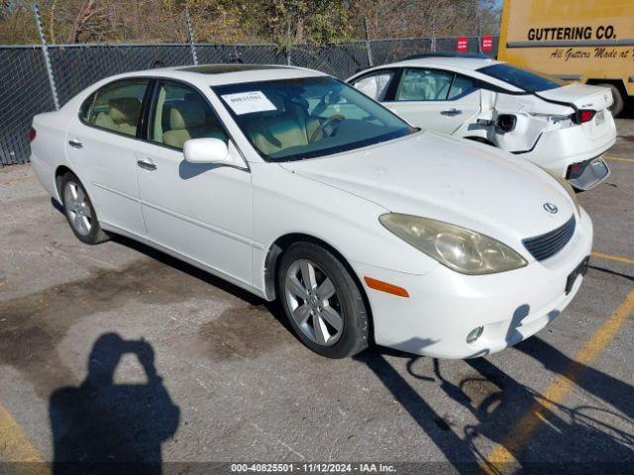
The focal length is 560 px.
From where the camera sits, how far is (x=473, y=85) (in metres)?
6.23

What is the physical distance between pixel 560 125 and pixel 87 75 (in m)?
7.57

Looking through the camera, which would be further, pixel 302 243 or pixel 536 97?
pixel 536 97

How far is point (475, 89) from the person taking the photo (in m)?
6.20

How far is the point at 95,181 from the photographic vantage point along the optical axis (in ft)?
15.4

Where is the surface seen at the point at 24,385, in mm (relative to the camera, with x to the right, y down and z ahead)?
(-1675, 848, 3182)

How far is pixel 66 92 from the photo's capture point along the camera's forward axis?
921 cm

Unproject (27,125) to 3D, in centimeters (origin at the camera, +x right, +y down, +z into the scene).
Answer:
(-461, -179, 884)

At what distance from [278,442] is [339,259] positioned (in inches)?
38.7

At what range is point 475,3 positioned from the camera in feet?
80.1

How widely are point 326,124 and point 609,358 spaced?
92.7 inches

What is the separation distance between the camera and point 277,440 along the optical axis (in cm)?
270

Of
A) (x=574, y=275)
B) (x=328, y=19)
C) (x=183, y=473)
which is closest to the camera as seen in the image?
(x=183, y=473)

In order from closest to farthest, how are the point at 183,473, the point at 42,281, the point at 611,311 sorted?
the point at 183,473 < the point at 611,311 < the point at 42,281

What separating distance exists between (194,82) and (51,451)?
2.50 m

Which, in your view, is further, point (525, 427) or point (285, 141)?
point (285, 141)

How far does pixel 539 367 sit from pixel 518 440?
0.67 meters

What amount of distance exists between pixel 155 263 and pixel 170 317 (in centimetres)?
108

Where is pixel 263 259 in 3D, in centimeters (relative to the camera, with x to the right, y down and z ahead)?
(-33, 14, 344)

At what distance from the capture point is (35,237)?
558 cm

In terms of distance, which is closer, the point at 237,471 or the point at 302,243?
the point at 237,471

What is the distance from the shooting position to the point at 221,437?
2.73m

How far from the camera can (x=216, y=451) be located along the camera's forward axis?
2.64 meters
